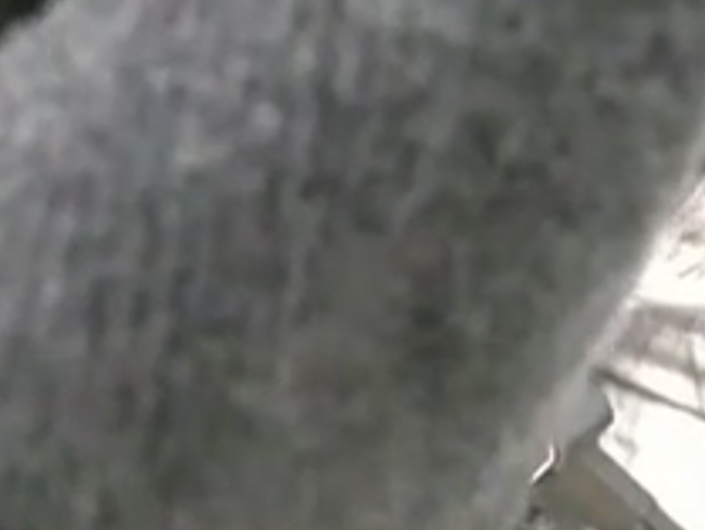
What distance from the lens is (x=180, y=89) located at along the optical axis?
2.12 inches

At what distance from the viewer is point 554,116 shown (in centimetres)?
5.8

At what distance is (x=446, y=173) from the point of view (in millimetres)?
57

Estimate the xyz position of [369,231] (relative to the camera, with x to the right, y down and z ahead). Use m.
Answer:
(0.001, -0.002, 0.057)

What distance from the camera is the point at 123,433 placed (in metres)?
0.056

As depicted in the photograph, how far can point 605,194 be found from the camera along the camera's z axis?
0.061 m

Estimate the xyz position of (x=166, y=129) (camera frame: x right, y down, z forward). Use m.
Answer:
(-0.009, -0.007, 0.054)

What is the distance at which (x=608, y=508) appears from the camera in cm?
36.4

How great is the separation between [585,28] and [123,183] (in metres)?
0.024

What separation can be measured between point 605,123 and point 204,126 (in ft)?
0.068

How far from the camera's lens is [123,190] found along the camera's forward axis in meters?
0.054

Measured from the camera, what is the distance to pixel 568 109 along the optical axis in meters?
0.058

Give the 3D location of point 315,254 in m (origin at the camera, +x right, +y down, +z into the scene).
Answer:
(-0.002, -0.001, 0.057)

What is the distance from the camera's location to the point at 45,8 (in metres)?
0.056
